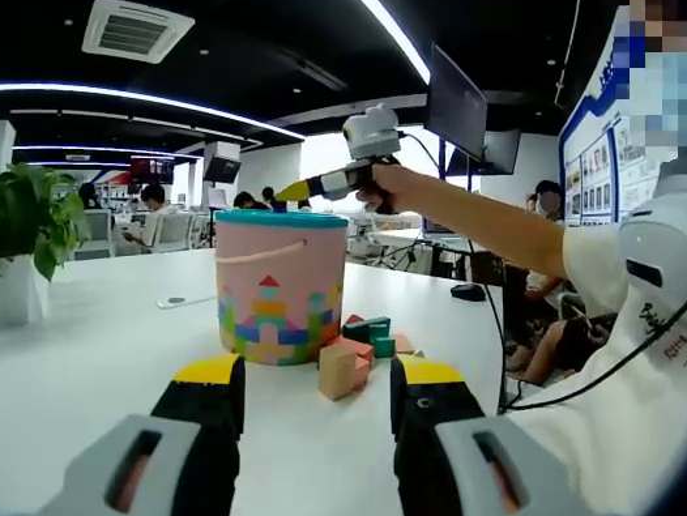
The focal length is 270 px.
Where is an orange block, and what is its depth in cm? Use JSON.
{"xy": [366, 355], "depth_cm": 33.5}
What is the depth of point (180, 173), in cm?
579.8
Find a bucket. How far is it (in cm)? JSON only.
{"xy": [280, 260], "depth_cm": 32.7}
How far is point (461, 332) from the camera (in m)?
0.446
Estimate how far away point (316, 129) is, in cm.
554.6
